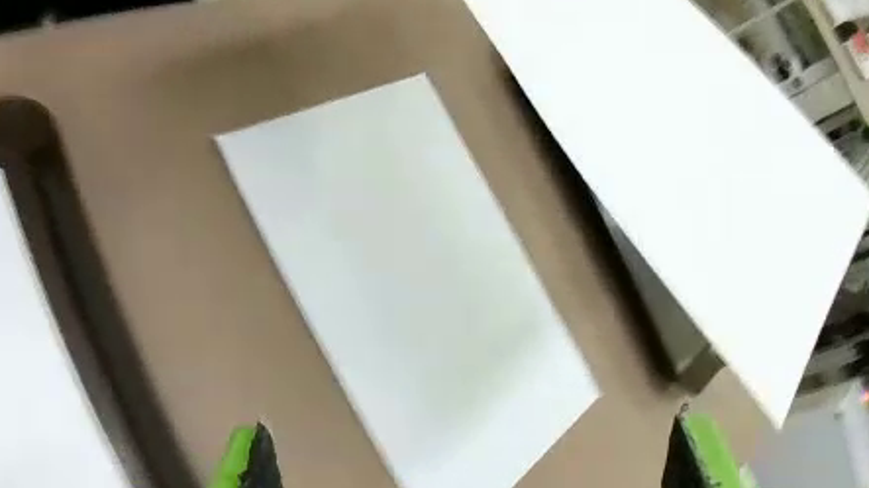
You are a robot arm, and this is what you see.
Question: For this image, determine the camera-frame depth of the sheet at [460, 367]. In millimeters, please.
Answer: It's about 505 millimeters away.

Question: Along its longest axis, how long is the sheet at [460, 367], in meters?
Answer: I'd put the sheet at [460, 367] at 0.313 meters.

